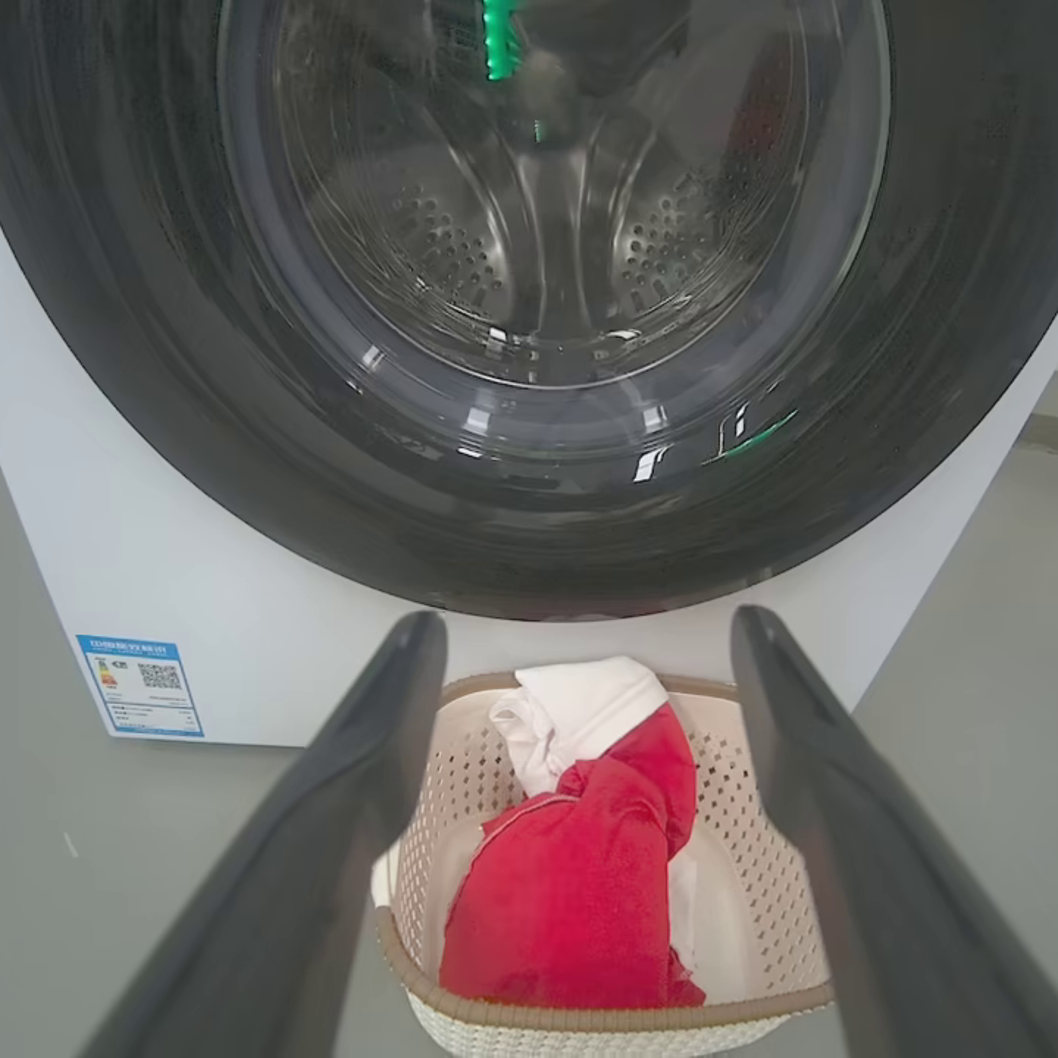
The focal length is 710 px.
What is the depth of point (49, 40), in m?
0.271
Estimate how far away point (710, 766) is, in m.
0.559
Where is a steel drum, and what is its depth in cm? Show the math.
Location: (556, 222)
Opposite edges: (300, 194), (794, 194)
Apparent size = 794 - 300 = 494 px
True size ≈ 25.3 cm
Depth = focal length * true size / apparent size = 710 * 25.3 / 494 = 36.4 cm
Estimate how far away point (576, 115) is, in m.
0.348
